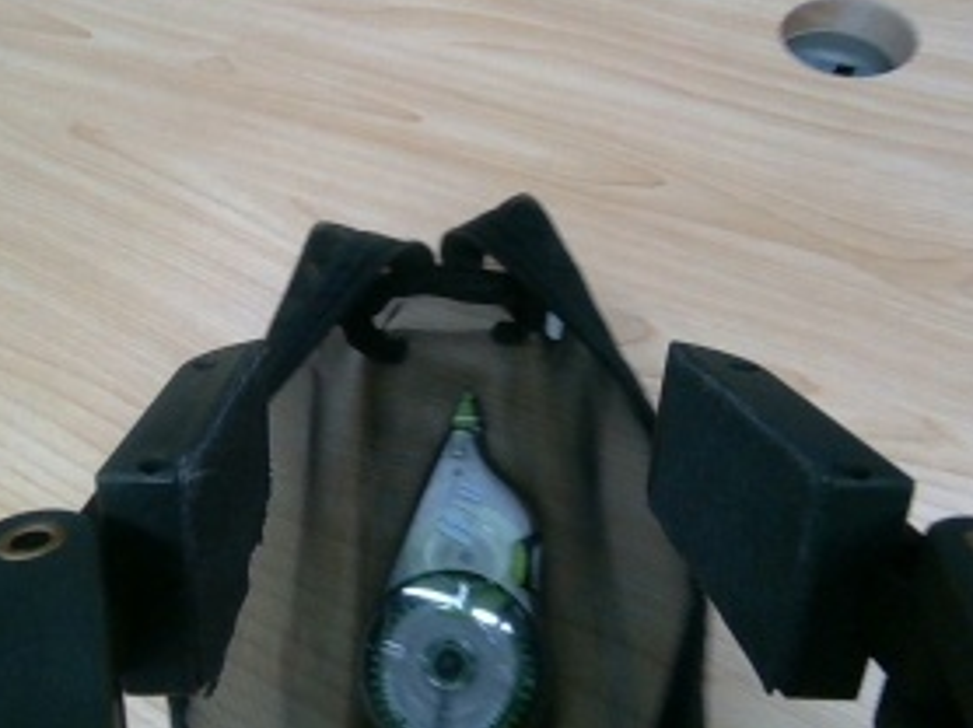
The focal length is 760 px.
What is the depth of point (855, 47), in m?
0.30
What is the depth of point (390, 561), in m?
0.22
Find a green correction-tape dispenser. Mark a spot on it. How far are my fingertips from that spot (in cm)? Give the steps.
Where the fingertips would meet: at (447, 411), depth: about 11.2 cm
Green correction-tape dispenser: at (453, 659), depth: about 18.9 cm
Forward = object depth - fingertip depth = 18.9 - 11.2 = 7.7 cm
Right of the fingertips: about 0.8 cm
Down from the fingertips: about 6.6 cm
Straight-line distance = sqrt(forward^2 + right^2 + down^2) = sqrt(7.7^2 + 0.8^2 + 6.6^2) = 10.2 cm
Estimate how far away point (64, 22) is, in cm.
37.2
